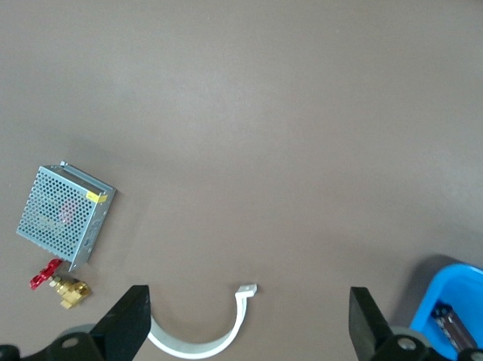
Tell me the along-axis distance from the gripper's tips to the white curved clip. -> roughly 0.315 m
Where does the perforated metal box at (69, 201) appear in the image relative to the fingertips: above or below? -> above
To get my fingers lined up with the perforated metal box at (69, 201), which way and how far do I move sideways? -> left: 0.274 m
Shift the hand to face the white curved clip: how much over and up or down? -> left: 0.136 m; down: 0.216 m
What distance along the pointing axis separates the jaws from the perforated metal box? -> roughly 0.310 m
